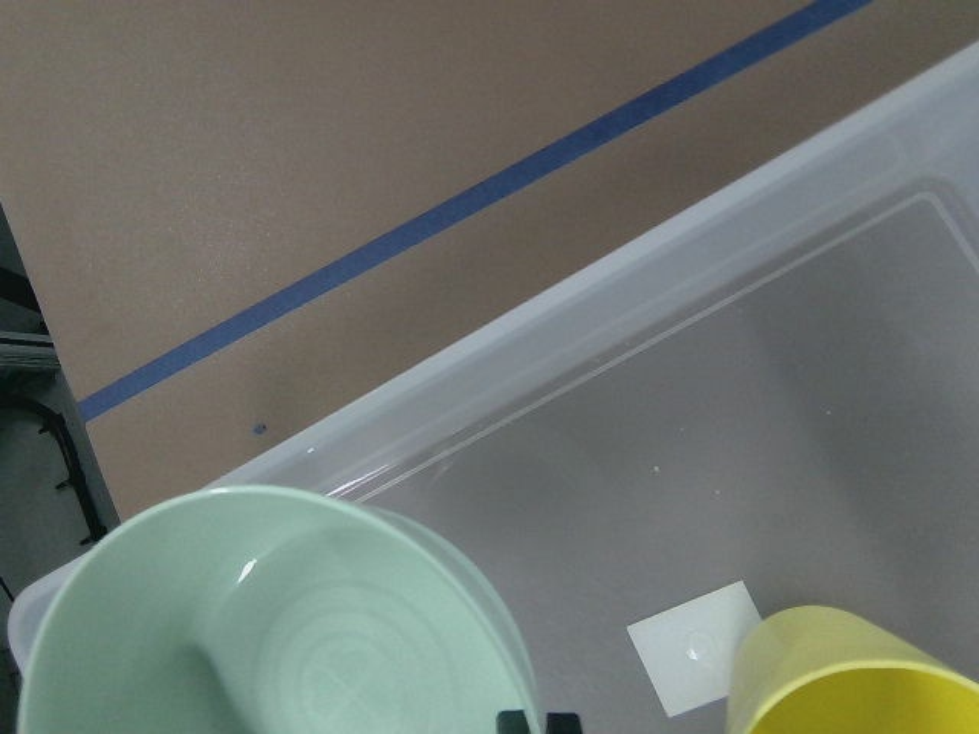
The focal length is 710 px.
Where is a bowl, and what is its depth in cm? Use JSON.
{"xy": [259, 636], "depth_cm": 20.6}
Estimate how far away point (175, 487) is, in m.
0.306
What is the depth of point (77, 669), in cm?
17.4
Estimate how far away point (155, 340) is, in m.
0.312
